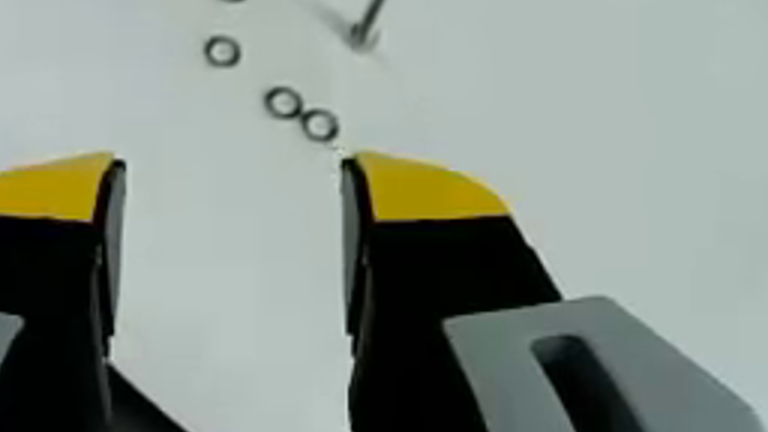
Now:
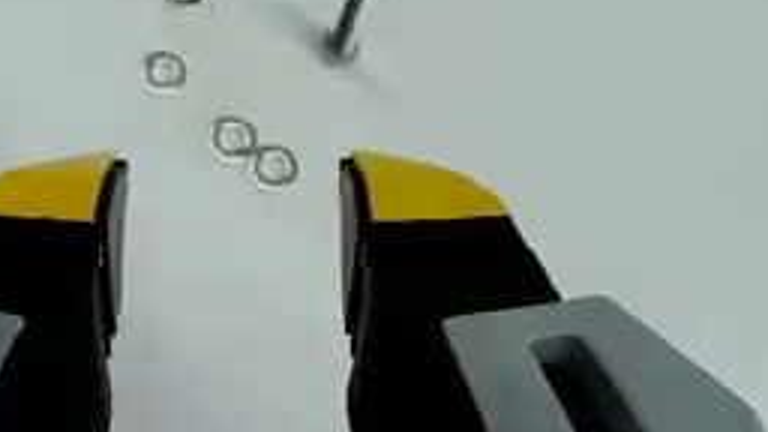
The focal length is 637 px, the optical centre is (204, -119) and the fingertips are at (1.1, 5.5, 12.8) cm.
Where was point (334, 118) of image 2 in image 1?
[367, 91]
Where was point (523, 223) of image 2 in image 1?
[520, 221]
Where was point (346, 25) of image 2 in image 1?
[371, 17]
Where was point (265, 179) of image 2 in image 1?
[312, 136]
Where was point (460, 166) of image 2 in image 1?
[460, 166]
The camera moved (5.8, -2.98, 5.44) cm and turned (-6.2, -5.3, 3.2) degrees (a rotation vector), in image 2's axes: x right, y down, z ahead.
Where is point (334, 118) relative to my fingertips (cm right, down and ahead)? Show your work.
In image 1: (367, 91)
Lens distortion: large, but it has little effect on this depth
Without the rotation = (367, 91) rotated by (6.2, 5.3, -3.2) degrees = (436, 11)
Shift in y = 11 − 118 = -107 px
Pixels from centre = 11 − (-119) = 130 px
Depth = (focal length × move down − pixels from centre × move ahead) ÷ shift = (637 × (-2.98) − 130 × 5.44) ÷ (-107) = (-1898.26 − 707.2) ÷ (-107) = -2605.46 ÷ (-107) = 24.4 cm
Right of the camera ≈ 5.3 cm
Down from the camera ≈ 9.7 cm
Offset = (right, down, depth) − fingertips = (5.3, 9.7, 24.4) − (1.1, 5.5, 12.8) = (4.2, 4.2, 11.6) cm
Between the fingers? no
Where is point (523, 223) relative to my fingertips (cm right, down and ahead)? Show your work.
In image 1: (520, 221)
Lens distortion: too large to triangulate
Depth ≈ 20.2 cm
Right of the camera ≈ 12.6 cm
Down from the camera ≈ 13.5 cm
Offset = (right, down, depth) − fingertips = (12.6, 13.5, 20.2) − (1.1, 5.5, 12.8) = (11.5, 8.0, 7.4) cm
Between the fingers? no
